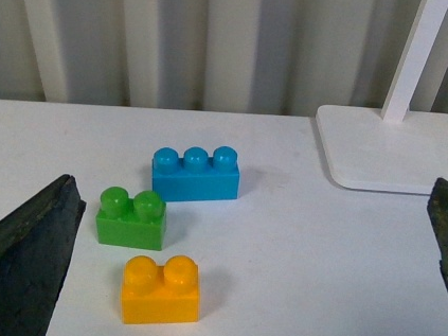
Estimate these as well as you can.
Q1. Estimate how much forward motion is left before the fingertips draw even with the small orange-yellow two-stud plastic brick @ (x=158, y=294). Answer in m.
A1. Around 0.14 metres forward.

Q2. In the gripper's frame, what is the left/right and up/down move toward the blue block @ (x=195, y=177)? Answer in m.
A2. Shift 0.03 metres left and 0.23 metres down.

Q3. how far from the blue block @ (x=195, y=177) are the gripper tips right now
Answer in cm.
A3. That's about 37 centimetres.

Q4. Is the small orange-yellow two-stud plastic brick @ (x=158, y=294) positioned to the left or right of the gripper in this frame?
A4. My answer: left.

